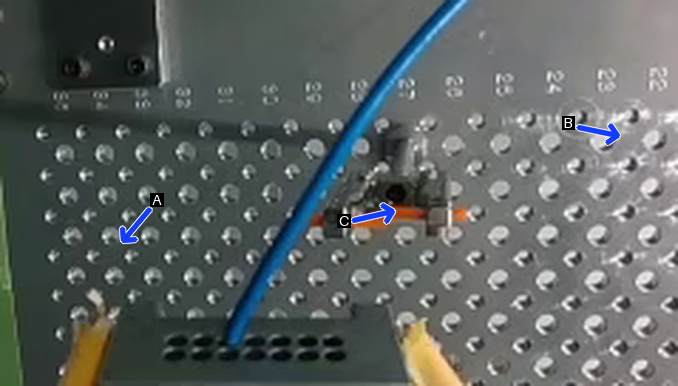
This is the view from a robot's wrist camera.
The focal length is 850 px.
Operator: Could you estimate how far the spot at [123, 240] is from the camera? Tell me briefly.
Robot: Around 40.1 cm.
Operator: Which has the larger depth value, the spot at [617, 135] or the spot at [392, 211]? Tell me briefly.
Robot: The spot at [617, 135] is the more distant one.
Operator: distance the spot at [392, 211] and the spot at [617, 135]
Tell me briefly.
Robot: Just about 18.0 cm.
